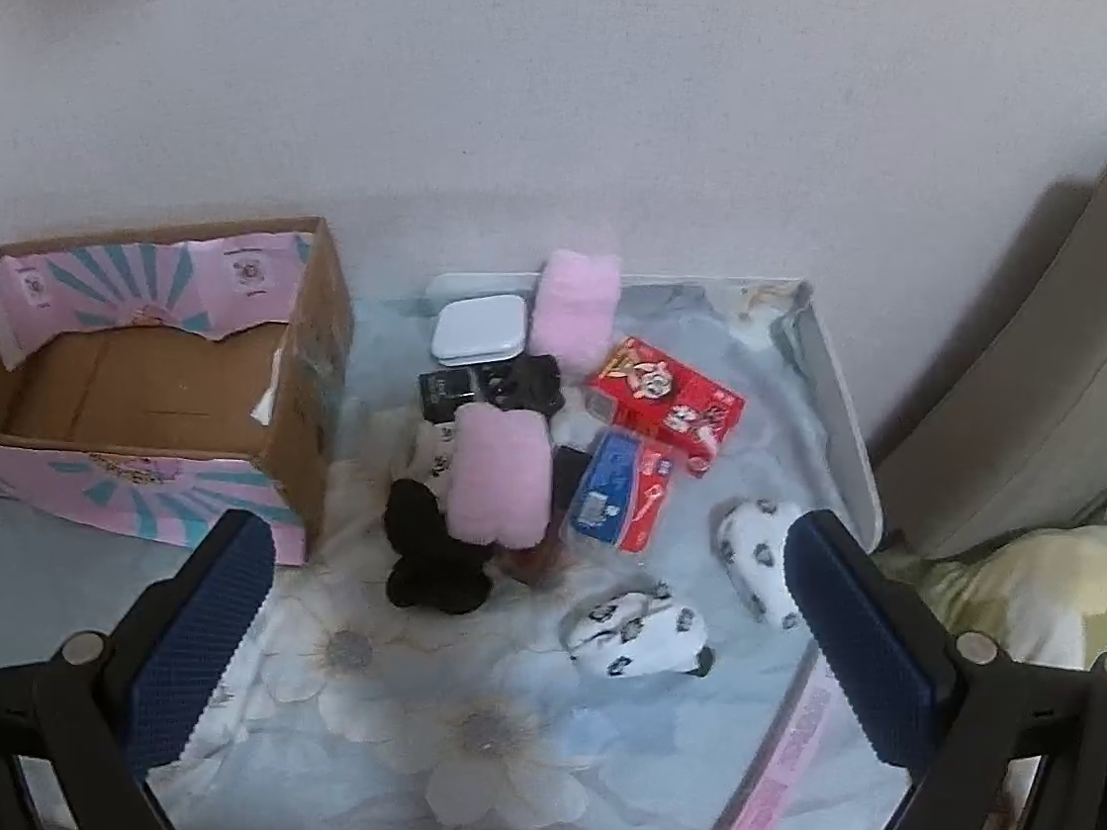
### With the gripper at the image centre, which of its sides is less likely to bump the grey cushion seen at <1006, 469>, left or right?
Left

### Would a small pan to the right move the pink strip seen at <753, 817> closer to the edge of the picture?
No

